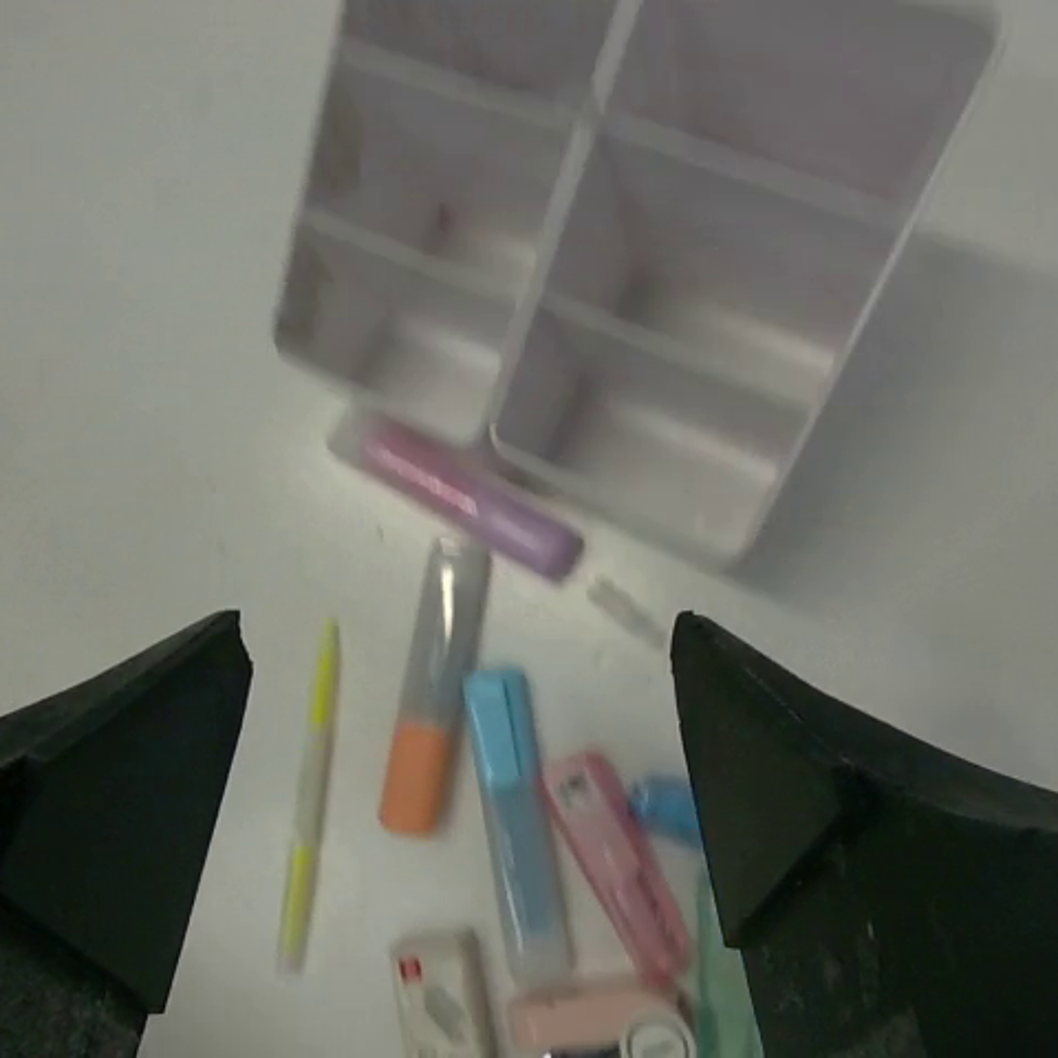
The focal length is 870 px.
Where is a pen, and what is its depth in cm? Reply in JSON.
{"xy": [298, 902], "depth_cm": 35.5}
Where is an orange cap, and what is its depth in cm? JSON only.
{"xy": [419, 759], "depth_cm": 33.7}
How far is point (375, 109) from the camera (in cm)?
30.3
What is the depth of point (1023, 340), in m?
0.318
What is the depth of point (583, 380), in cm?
35.1
